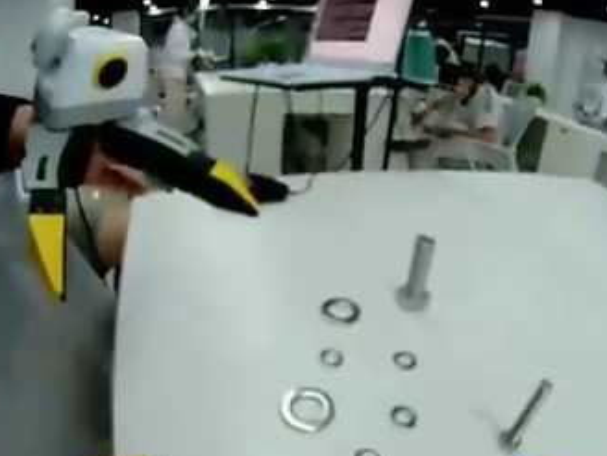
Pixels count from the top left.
[INFO] nearest pick (the surface at (169,390), the surface at (598,88)): the surface at (169,390)
[INFO] distance the surface at (598,88) to the surface at (546,273): 4.40 metres
[INFO] camera-to-surface at (461,173) distance: 0.76 metres
